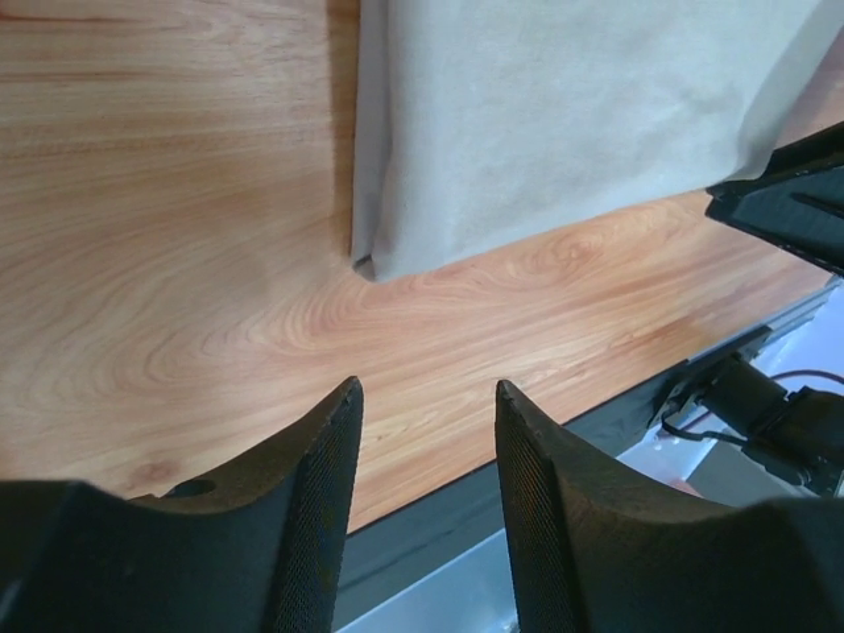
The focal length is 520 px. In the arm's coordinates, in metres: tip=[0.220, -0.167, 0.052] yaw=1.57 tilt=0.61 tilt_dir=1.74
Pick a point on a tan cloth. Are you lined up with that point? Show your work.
Tan cloth: pixel (517, 119)
Spot straight below the gripper: (347, 297)
Error right in the image ≈ 0.059 m
Error up in the image ≈ 0.053 m
Image right, in the arm's axes = (cos(yaw), sin(yaw)) = (cos(1.57), sin(1.57)) = (0.001, 1.000)
Image up, in the arm's axes = (-sin(yaw), cos(yaw)) = (-1.000, 0.001)
Move = error right × image right + error up × image up = 0.059 × (0.001, 1.000) + 0.053 × (-1.000, 0.001) = (-0.053, 0.059) m
Goal = tip + move = (0.220, -0.167) + (-0.053, 0.059) = (0.167, -0.108) m
Distance to move = √((-0.053)² + 0.059²) = 0.079 m
Lined up (within 0.02 m)? 0.079 ≥ 0.02, so no
